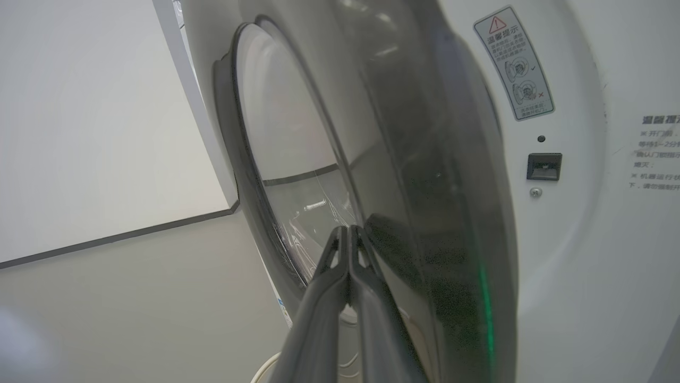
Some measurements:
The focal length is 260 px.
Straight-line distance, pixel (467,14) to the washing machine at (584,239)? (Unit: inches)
6.4
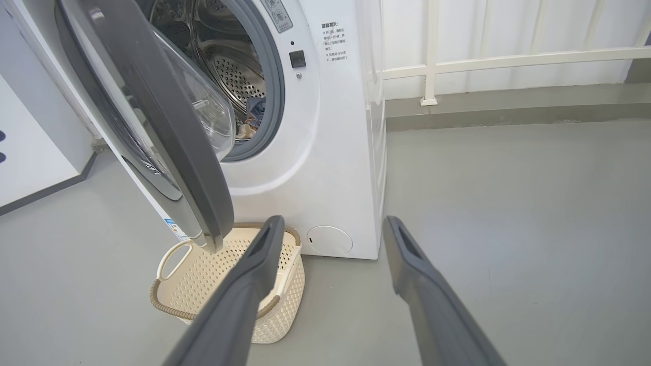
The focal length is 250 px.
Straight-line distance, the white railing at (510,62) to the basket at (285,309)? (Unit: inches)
41.5
